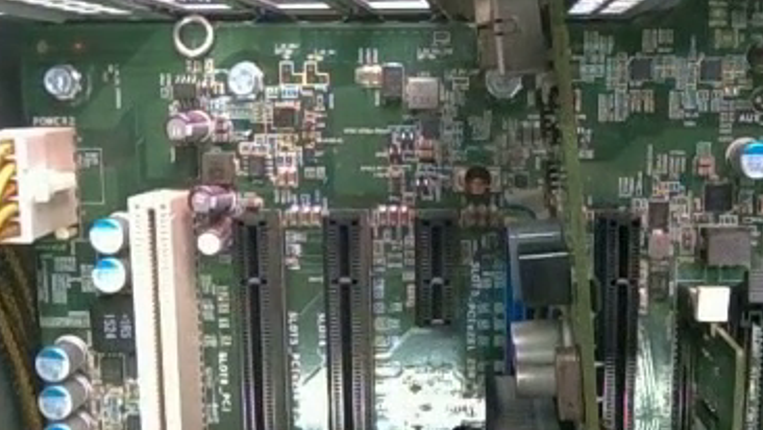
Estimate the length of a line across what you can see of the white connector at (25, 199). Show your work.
True size ≈ 2.3 cm
Edges: (20, 130), (29, 242)
Size in the image = √((29 − 20)² + (242 − 130)²) = 112 px
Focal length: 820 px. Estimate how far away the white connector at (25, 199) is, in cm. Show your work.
Depth = focal length × true size ÷ size in the image = 820 × 2.3 ÷ 112 = 16.8 cm
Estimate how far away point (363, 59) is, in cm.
18.5
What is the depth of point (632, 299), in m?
0.184
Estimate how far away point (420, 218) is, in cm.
18.4
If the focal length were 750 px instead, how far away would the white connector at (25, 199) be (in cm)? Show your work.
Depth = focal length × true size ÷ size in the image = 750 × 2.3 ÷ 112 = 15.4 cm
